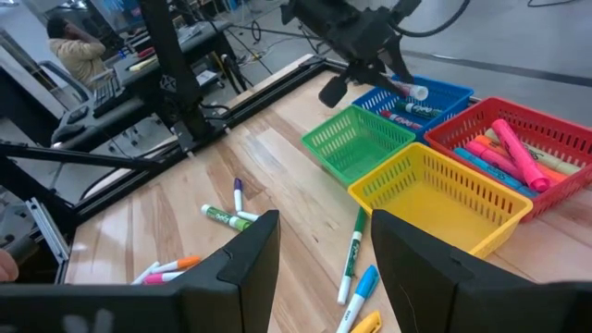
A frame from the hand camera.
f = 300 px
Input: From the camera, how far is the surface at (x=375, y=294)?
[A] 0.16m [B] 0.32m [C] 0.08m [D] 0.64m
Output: B
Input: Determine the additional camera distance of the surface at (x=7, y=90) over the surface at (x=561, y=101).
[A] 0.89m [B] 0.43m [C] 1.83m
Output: C
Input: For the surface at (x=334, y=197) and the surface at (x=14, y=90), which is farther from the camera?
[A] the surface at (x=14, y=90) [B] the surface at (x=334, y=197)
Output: A
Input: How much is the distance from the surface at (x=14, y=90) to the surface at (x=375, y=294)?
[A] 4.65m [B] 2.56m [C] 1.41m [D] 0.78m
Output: A
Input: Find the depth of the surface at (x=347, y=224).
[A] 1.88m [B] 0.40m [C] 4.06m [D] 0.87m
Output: B
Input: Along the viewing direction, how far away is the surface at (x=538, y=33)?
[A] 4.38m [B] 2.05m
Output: B
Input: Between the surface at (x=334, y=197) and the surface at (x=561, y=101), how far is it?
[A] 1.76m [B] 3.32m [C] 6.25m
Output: A
